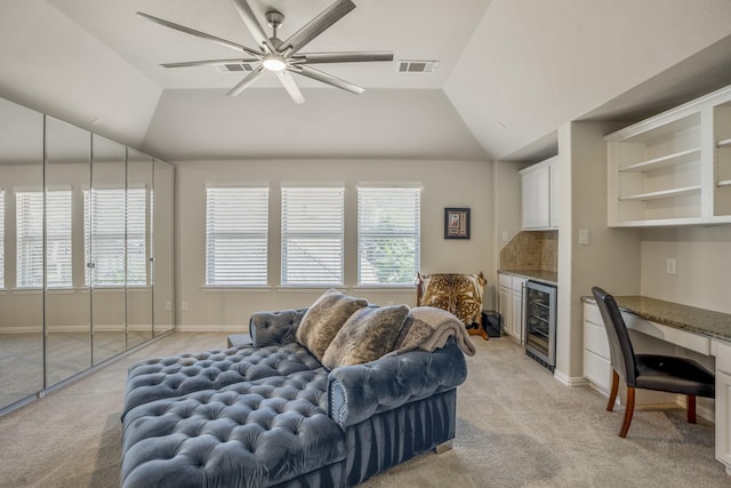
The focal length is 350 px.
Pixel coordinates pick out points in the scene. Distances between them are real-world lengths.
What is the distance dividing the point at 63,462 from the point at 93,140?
285 centimetres

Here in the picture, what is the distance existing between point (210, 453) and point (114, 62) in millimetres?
3665

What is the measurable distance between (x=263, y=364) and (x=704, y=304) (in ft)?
10.9

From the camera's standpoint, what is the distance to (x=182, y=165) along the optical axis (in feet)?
16.2

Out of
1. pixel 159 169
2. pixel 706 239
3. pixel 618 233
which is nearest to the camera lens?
pixel 706 239

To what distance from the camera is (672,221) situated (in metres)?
2.53

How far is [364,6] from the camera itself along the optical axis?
101 inches

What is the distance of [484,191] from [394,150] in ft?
4.80

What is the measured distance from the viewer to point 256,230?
16.3 feet

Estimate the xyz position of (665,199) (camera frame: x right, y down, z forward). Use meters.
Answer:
(2.53, -0.38, 2.92)

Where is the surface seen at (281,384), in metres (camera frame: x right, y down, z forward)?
(-0.50, 0.84, 2.07)

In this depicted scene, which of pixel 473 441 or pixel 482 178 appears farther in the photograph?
pixel 482 178

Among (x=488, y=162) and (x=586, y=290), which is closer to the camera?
(x=586, y=290)

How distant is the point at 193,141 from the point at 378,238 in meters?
2.82

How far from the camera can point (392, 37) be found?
9.70 ft

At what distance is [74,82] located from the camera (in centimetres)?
320

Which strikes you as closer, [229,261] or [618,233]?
[618,233]

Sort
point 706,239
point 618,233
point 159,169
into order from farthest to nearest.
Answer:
point 159,169 → point 618,233 → point 706,239

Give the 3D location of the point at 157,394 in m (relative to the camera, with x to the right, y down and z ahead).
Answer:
(-1.17, 0.85, 1.94)

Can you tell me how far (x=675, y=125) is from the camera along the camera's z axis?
8.54ft

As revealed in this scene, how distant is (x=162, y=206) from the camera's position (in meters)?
4.68

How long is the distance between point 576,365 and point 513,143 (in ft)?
8.33

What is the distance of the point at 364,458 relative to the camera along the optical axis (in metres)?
1.76
